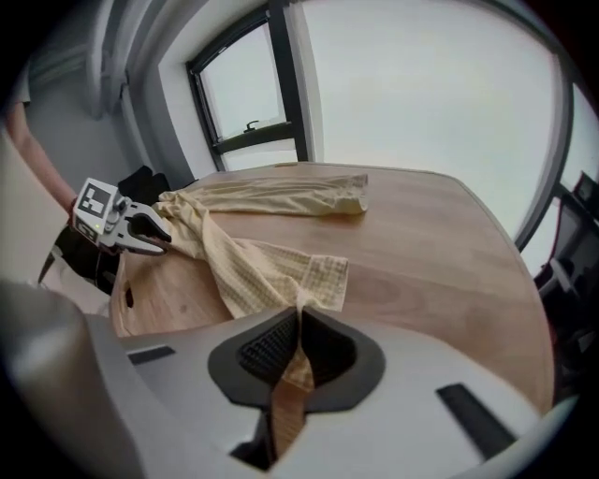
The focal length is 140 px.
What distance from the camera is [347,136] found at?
0.689m

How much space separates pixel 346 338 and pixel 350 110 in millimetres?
942

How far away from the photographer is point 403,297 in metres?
0.123

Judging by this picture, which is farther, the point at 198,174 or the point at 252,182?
the point at 198,174

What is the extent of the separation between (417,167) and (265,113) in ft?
3.403

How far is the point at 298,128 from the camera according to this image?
696 millimetres

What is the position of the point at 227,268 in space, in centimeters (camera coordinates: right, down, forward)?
(-8.4, 3.8, 15.5)

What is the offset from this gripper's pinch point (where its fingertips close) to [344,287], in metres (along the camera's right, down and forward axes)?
(0.056, 0.001, 0.035)

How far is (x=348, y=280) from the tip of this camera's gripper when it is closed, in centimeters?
7.8

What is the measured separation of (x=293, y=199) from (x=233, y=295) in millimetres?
227

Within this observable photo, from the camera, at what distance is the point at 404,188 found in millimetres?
289

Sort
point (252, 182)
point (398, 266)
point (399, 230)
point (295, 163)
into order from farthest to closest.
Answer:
point (295, 163), point (252, 182), point (399, 230), point (398, 266)

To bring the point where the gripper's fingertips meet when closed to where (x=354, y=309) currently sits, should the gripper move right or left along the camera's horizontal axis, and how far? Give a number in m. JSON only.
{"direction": "right", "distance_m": 0.062}

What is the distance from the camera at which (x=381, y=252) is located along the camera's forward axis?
17.1cm

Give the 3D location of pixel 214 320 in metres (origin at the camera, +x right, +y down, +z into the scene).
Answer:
(-0.096, 0.095, 0.133)

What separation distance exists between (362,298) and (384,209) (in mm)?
183

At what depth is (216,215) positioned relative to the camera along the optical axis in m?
0.328

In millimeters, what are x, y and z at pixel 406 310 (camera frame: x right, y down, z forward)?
(108, 74, 112)

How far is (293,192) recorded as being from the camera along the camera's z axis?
338 mm

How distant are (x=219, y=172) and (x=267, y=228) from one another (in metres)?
0.858

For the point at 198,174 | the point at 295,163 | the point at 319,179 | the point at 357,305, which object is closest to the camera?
the point at 357,305

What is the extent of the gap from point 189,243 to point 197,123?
138.1cm

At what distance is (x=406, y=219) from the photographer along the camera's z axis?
0.208 metres

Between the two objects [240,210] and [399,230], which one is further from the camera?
[240,210]

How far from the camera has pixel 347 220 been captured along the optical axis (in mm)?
231

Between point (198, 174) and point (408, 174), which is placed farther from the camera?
point (198, 174)

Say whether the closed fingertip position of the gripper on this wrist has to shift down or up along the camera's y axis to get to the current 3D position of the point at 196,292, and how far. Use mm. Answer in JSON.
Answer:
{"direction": "down", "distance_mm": 24}
